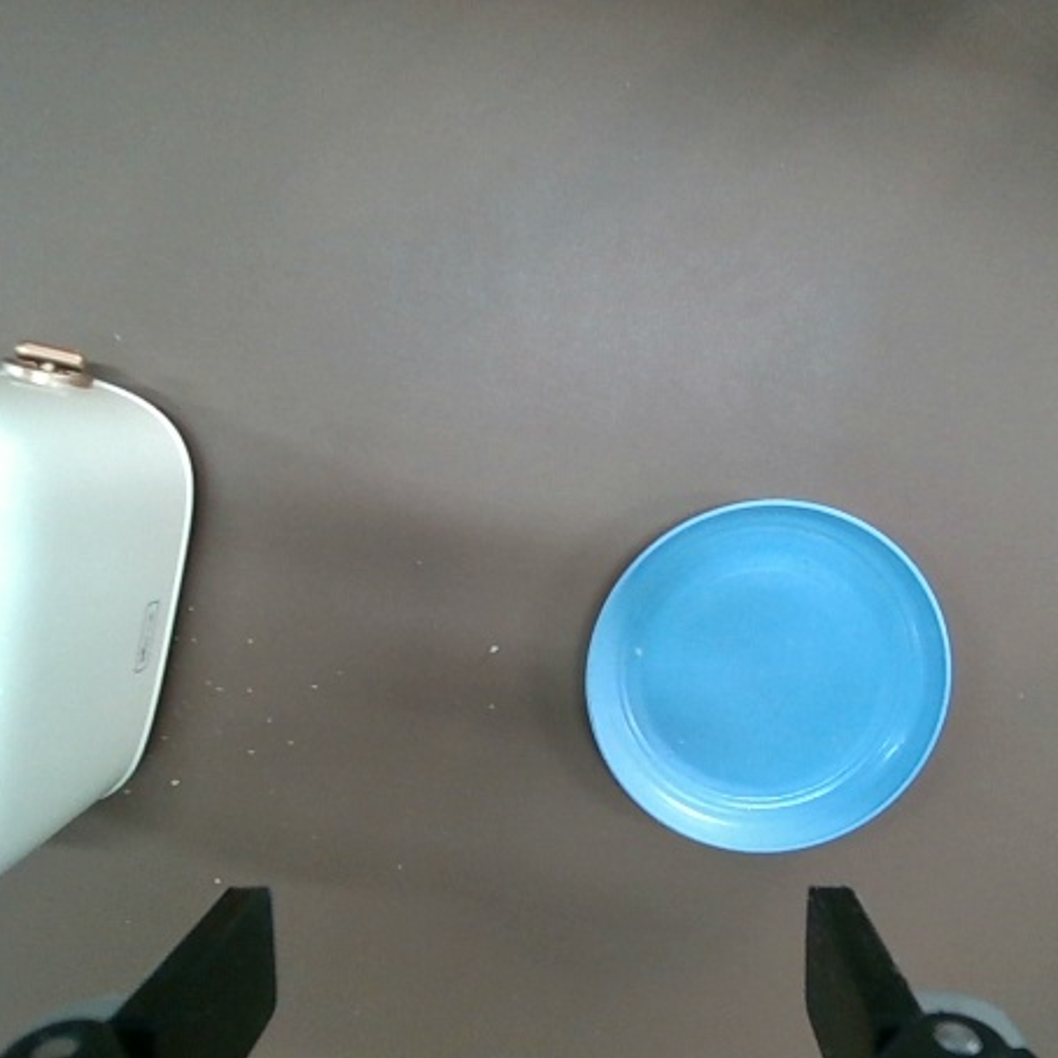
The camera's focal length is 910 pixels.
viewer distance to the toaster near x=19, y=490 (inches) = 13
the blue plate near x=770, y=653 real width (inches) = 8
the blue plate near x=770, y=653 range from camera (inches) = 20
